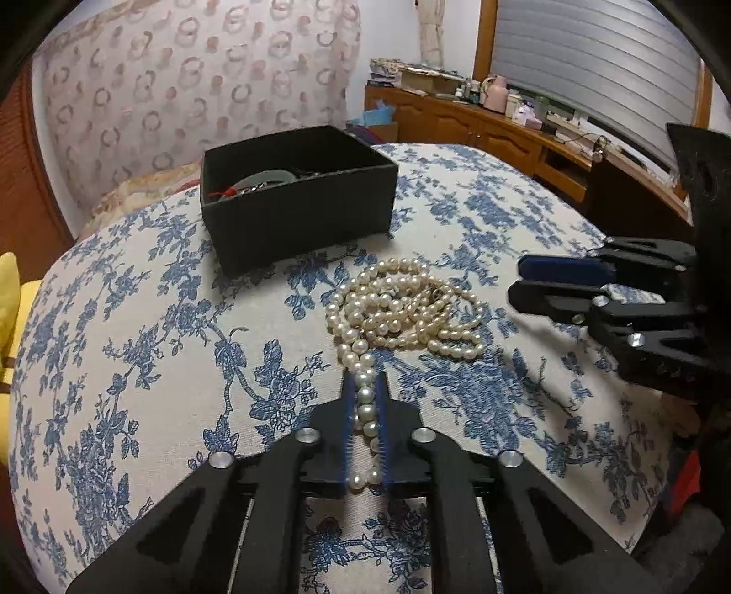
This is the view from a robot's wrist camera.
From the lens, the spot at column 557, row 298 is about 11.1 cm away.
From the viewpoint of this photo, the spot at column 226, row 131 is 148.5 cm away.
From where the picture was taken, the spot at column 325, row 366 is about 13.8 cm away.
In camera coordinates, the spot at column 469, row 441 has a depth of 11.6 cm.
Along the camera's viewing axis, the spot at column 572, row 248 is 22.9 cm out.
